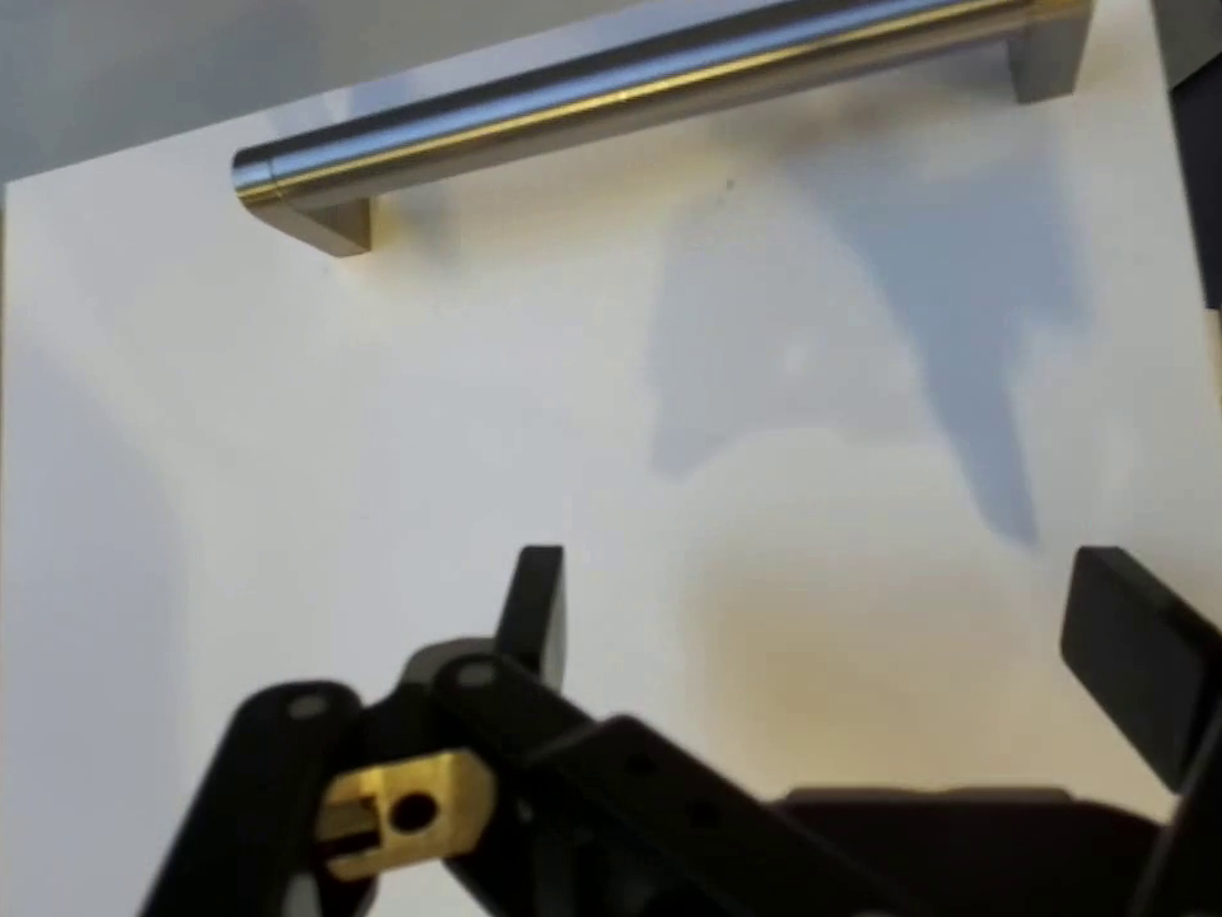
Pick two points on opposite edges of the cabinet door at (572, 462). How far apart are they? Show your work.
True size ≈ 29.6 cm
Edges: (2, 516), (1219, 401)
Apparent size = √((1219 - 2)² + (516 - 401)²) = 1222 px
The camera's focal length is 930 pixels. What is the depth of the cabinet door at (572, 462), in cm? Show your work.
Depth = focal length × true size / apparent size = 930 × 29.6 / 1222 = 22.5 cm
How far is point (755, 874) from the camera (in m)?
0.07
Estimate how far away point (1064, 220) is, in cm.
19.1
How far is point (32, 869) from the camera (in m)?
0.24
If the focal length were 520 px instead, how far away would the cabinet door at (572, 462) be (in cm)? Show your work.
Depth = focal length × true size / apparent size = 520 × 29.6 / 1222 = 12.6 cm
